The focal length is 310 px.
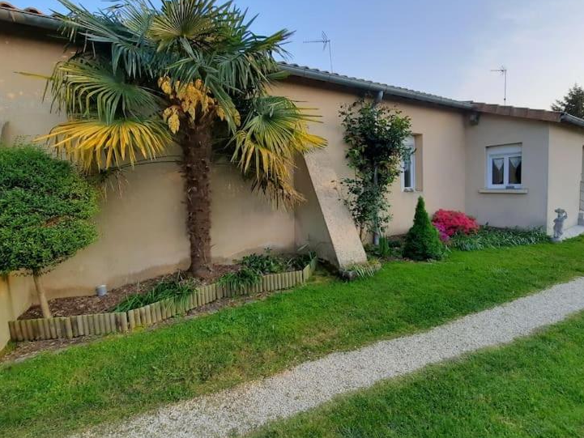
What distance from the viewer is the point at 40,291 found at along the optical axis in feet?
15.3

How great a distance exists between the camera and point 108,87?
4.61 m

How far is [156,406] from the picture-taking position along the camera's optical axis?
3.03 metres

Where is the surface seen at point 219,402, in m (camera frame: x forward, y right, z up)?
(3.01, -0.67, -1.75)

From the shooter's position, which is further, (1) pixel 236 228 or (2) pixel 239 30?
(1) pixel 236 228

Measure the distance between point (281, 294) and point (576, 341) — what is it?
14.0 feet

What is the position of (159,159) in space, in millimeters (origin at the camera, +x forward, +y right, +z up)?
(6236, -2547, 1157)

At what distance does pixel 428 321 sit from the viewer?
439cm

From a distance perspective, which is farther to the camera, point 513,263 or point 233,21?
point 513,263

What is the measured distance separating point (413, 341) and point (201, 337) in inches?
111

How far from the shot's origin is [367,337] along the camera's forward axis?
4.08 metres

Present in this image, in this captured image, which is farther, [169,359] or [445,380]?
[169,359]

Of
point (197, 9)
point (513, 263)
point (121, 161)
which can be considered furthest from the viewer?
point (513, 263)

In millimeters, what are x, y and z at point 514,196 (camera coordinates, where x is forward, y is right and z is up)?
(9752, 7492, 758)

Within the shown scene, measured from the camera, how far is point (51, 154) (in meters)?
4.80

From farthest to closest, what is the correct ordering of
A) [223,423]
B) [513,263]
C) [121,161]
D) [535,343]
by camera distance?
[513,263], [121,161], [535,343], [223,423]

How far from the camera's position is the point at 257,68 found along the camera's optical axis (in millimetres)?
5138

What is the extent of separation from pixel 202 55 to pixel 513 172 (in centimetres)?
1029

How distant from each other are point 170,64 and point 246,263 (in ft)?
12.4

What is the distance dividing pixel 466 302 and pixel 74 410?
5.30 metres

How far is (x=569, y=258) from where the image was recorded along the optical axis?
23.3 ft

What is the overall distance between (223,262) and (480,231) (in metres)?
8.31

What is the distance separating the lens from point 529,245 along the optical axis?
8.50 meters
